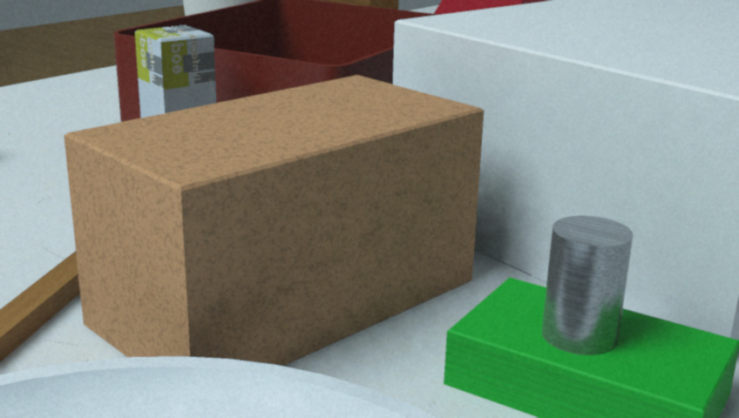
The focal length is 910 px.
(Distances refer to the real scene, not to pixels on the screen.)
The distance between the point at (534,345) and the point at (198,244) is 9 centimeters.
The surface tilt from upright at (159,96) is 0°.
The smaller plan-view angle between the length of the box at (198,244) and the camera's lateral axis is 44°.
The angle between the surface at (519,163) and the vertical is 0°.
